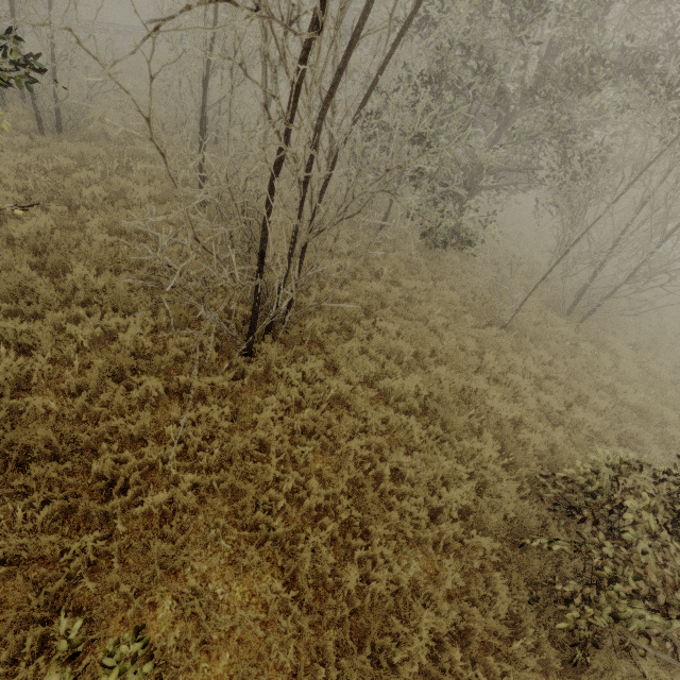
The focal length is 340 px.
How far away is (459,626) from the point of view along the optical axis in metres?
4.35

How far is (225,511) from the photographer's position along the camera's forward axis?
14.4 ft

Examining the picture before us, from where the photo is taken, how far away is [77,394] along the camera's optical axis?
5051 millimetres

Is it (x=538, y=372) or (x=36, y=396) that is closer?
(x=36, y=396)

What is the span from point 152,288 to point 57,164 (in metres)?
5.07

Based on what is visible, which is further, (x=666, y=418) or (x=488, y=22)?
(x=666, y=418)

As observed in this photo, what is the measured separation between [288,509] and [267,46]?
5.52m

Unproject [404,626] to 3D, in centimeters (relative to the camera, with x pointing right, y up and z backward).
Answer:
(80, -354, -421)

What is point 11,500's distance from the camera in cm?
381

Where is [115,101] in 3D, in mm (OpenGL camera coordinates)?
(-9501, 10085, -14375)

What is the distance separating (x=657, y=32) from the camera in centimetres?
1759

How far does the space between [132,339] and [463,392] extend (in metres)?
6.91

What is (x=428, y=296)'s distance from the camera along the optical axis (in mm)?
10250

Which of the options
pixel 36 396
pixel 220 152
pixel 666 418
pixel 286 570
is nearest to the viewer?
pixel 286 570

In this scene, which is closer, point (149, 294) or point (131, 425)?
point (131, 425)

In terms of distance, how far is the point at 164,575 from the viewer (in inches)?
157

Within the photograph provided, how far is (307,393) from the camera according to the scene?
6125 millimetres

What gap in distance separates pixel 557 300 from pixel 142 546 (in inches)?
566

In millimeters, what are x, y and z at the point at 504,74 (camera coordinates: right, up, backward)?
(3778, 6100, -7824)

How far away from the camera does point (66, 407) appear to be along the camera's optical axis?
4625 millimetres

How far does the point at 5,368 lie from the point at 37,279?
73.8 inches

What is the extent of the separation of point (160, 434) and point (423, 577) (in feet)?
14.1

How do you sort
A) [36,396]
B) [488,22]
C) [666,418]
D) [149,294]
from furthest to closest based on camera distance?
1. [666,418]
2. [488,22]
3. [149,294]
4. [36,396]
